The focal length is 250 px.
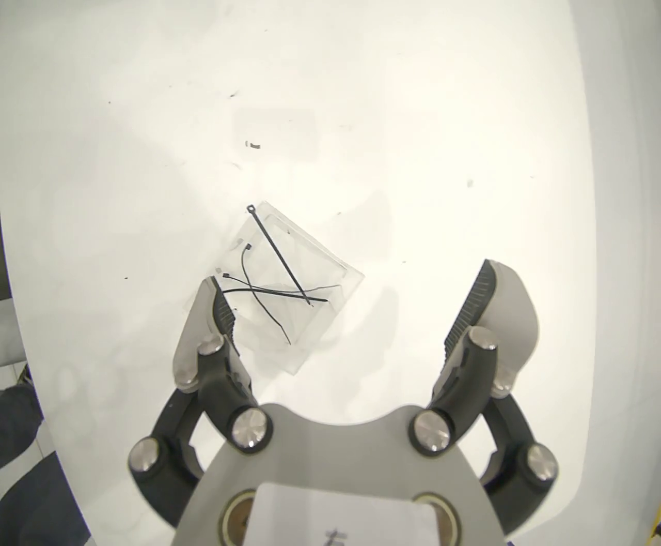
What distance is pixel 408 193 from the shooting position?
216 millimetres

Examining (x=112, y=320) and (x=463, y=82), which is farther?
(x=463, y=82)

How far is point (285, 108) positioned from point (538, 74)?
26.6 cm

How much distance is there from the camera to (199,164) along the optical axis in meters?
0.182

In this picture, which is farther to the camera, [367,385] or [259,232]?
[367,385]

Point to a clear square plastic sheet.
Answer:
[304, 248]

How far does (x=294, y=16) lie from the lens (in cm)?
19.0

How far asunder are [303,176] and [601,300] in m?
0.359

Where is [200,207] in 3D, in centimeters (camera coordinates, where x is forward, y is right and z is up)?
(18.4, -10.0, 4.1)

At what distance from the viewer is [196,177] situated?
0.182 meters

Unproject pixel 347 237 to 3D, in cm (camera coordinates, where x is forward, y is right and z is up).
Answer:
(20.7, 1.3, 2.0)

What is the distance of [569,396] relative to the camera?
10.52 inches

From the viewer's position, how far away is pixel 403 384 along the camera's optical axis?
0.225 meters

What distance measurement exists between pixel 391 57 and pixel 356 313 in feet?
0.737

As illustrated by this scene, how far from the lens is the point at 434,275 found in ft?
0.738

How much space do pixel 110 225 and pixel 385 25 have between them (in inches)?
10.98

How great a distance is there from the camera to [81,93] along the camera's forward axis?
0.533 ft
